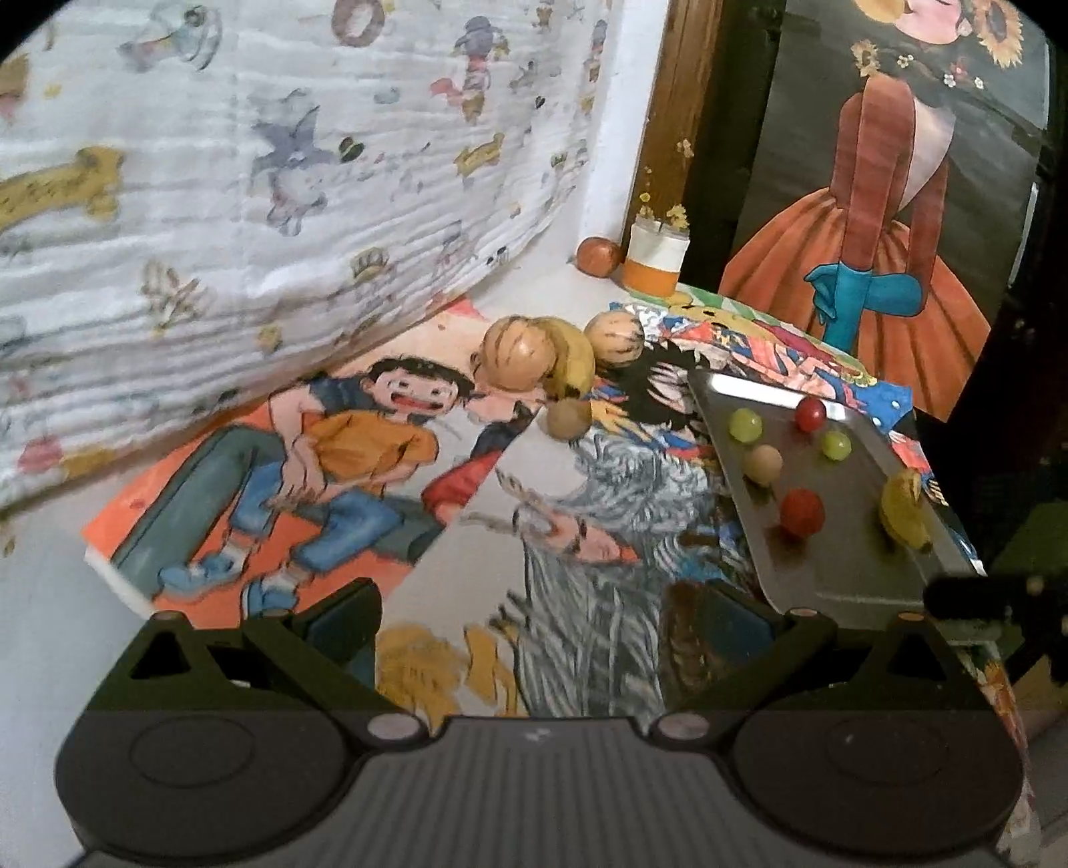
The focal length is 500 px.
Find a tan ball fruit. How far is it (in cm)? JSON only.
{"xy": [763, 463], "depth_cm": 29.8}
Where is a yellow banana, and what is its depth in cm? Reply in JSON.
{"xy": [571, 364], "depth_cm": 33.6}
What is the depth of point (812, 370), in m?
0.469
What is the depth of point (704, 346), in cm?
48.8
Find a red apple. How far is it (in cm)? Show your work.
Location: (598, 256)
Edges: (576, 248), (620, 266)
Size in pixels = √((620 − 576)² + (266 − 248)²) = 48 px
Real size ≈ 6.8 cm
Distance = focal length × real size / size in pixels = 500 × 6.8 / 48 = 70.8 cm
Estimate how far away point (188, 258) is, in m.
0.156
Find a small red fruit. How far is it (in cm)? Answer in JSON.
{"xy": [810, 414], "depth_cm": 37.8}
